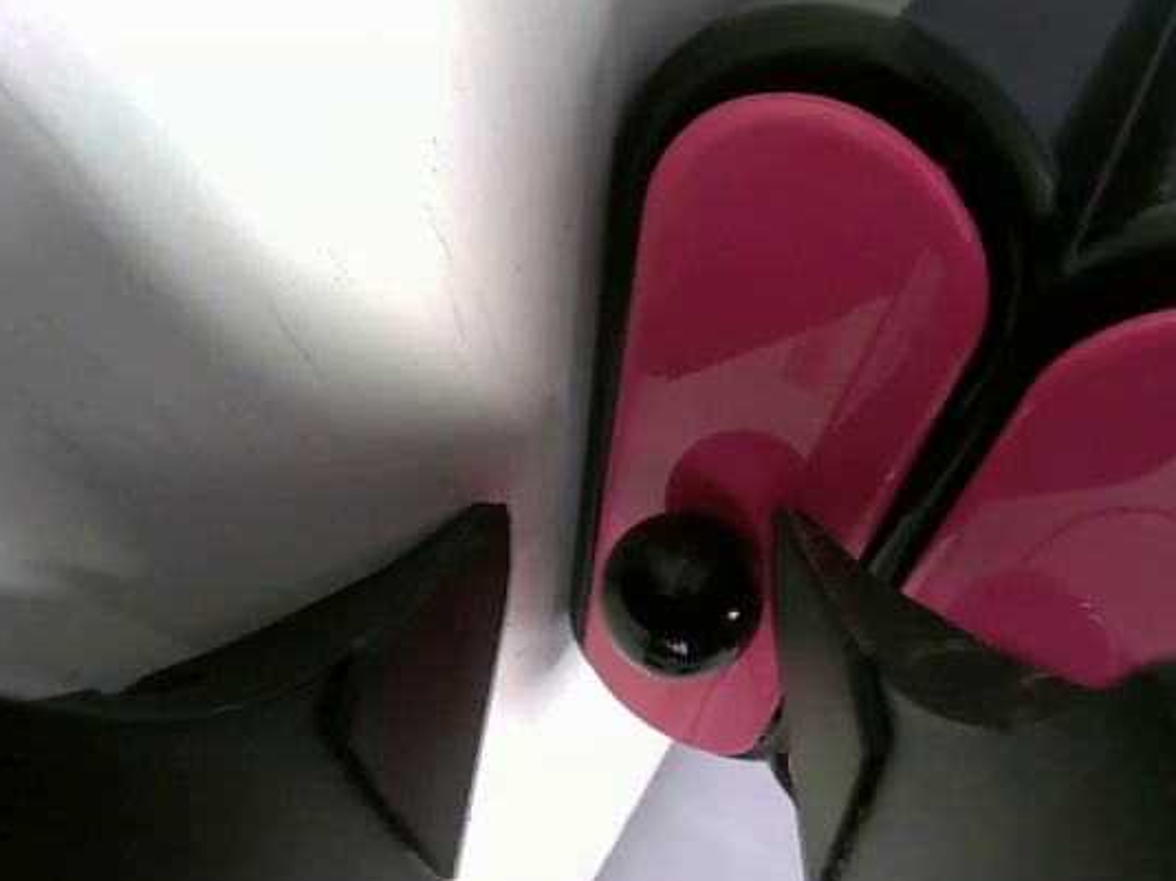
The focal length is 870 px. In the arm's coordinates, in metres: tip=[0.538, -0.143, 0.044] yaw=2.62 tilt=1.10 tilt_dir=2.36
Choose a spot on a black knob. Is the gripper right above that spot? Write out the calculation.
Black knob: pixel (679, 593)
Spot straight below the gripper: (634, 523)
Gap right in the image: about -0.007 m (as if seen from straight overhead; perspective puts the point's pixel right of the landing spot)
Gap up in the image: about 0.000 m
Image right, in the arm's axes = (cos(yaw), sin(yaw)) = (cos(2.62), sin(2.62)) = (-0.867, 0.498)
Image up, in the arm's axes = (-sin(yaw), cos(yaw)) = (-0.498, -0.867)
Move = gap right * image right + gap up * image up = -0.007 * (-0.867, 0.498) + 0.000 * (-0.498, -0.867) = (0.006, -0.003) m
Goal = tip + move = (0.538, -0.143) + (0.006, -0.003) = (0.544, -0.146) m
Distance to move = sqrt(0.006^2 + (-0.003)^2) = 0.007 m
Lined up (within 0.02 m)? 0.007 < 0.02, so yes
